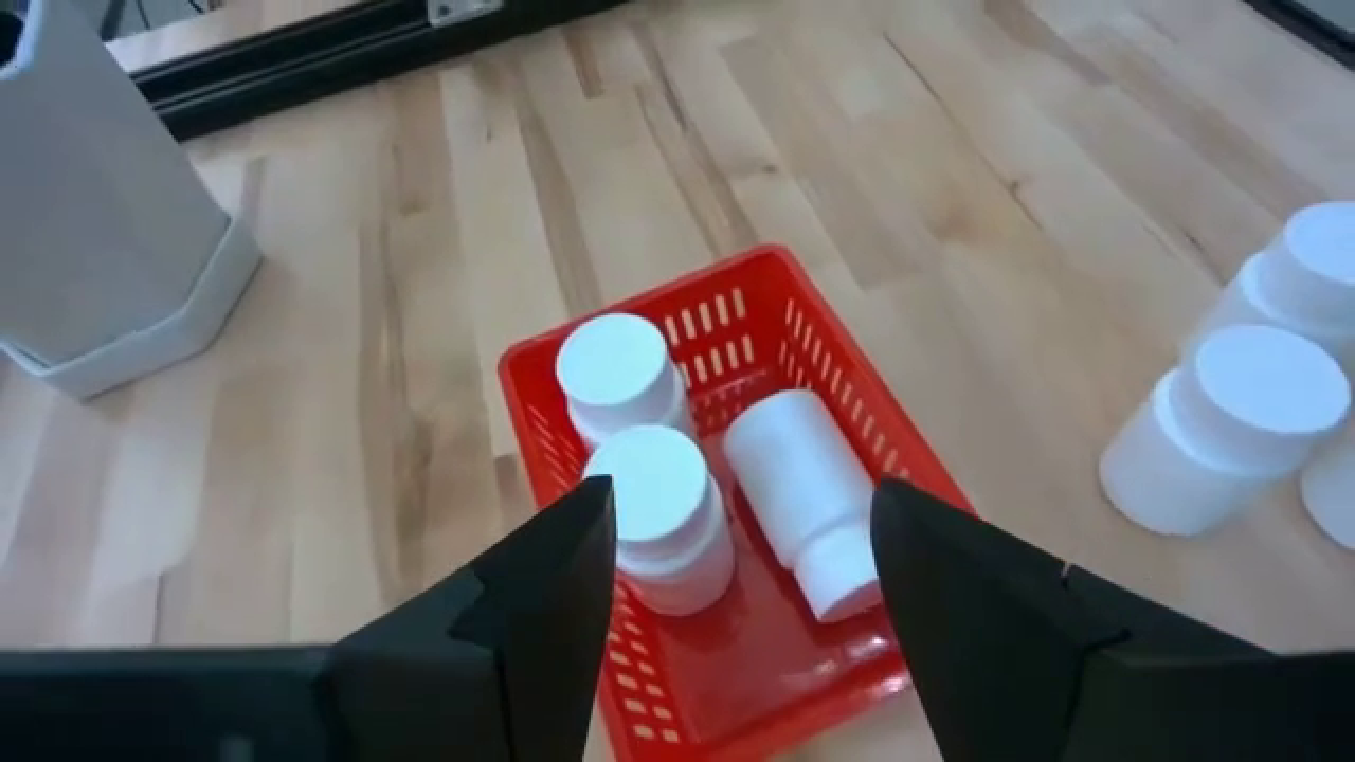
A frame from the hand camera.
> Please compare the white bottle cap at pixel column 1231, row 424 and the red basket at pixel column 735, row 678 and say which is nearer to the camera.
white bottle cap
